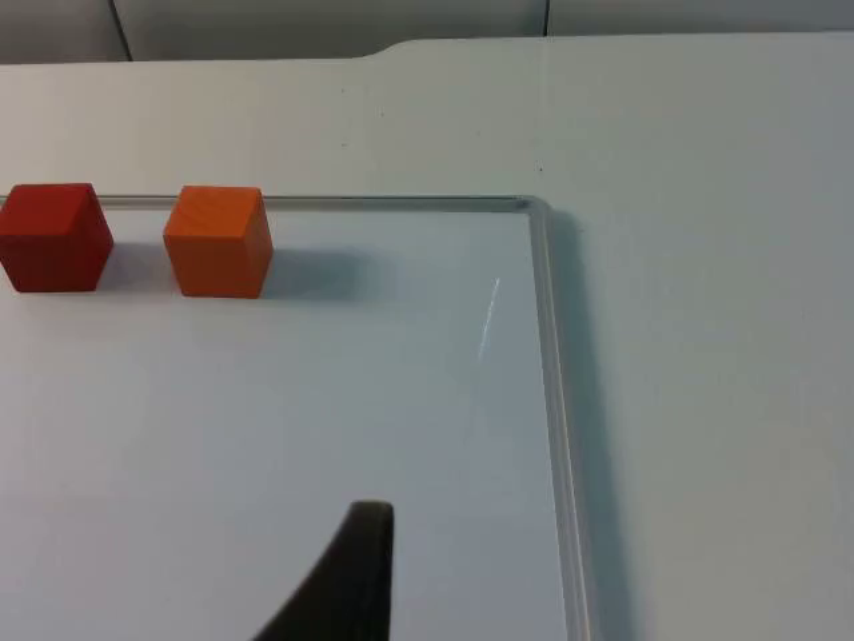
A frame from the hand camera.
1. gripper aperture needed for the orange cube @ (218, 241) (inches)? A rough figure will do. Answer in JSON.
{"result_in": 3}
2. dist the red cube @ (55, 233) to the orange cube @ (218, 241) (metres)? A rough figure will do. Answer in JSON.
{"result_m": 0.10}
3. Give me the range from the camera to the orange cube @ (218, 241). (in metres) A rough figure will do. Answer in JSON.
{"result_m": 0.48}
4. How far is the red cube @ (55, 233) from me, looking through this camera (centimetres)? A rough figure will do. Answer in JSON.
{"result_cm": 49}
